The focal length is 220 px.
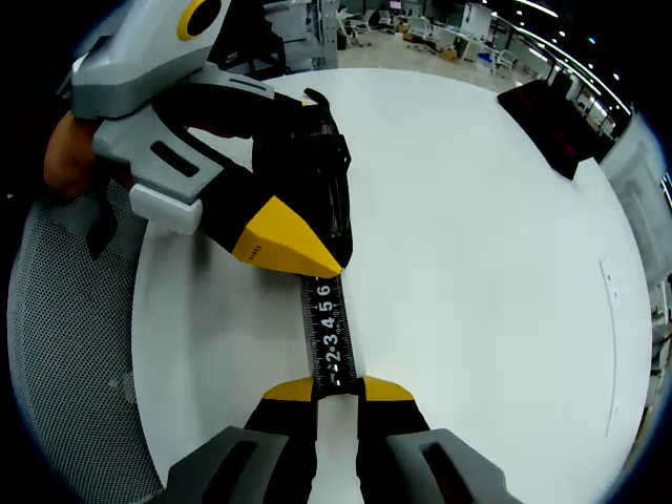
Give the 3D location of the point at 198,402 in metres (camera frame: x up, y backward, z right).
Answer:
(-0.099, -0.118, -0.103)

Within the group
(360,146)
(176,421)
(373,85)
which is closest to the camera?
(176,421)

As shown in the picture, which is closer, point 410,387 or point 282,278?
point 410,387

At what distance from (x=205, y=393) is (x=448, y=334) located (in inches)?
6.99

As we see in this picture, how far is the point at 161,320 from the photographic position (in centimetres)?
14.0

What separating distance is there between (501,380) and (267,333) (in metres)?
0.18

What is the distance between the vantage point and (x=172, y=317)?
14.1 cm

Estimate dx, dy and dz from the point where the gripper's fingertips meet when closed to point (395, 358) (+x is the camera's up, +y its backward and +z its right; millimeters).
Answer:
(4, -4, 32)

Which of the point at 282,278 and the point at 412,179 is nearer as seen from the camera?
the point at 282,278

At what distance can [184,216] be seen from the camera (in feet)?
0.21

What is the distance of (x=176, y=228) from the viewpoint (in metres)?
0.07

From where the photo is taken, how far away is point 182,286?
0.15 metres

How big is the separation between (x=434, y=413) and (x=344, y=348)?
8.1 cm

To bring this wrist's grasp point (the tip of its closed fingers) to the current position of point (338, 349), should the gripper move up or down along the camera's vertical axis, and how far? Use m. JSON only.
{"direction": "up", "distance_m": 0.019}

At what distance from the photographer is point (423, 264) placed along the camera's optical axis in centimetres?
15.2

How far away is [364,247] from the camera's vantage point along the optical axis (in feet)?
0.52

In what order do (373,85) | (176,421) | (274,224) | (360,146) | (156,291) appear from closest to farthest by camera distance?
1. (274,224)
2. (176,421)
3. (156,291)
4. (360,146)
5. (373,85)

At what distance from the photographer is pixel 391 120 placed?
21.1 cm

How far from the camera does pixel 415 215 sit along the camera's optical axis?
0.17 m

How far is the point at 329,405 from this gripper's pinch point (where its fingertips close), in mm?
27

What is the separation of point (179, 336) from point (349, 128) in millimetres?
254

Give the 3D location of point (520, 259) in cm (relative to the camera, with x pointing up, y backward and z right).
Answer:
(0.7, -15.0, 16.3)

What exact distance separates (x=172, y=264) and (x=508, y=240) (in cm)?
30.1

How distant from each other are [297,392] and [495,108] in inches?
18.93

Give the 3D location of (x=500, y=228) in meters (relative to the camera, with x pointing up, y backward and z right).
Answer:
(0.036, -0.161, 0.147)

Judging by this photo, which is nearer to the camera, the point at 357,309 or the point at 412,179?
the point at 357,309

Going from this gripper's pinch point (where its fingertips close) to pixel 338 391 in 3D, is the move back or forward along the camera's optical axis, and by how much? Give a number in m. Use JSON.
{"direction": "back", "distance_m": 0.021}
